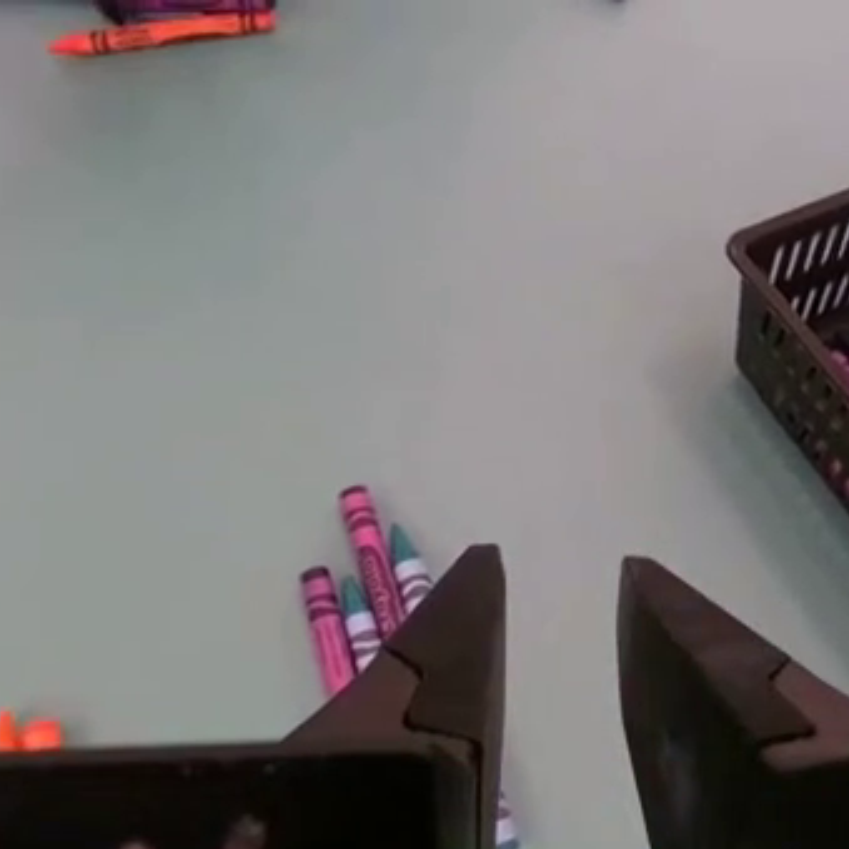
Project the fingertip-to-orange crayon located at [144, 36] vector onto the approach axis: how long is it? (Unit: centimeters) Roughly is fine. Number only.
28
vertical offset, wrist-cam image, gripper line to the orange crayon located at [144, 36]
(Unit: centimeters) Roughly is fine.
10 up
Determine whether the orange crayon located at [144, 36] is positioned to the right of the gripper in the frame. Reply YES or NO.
NO
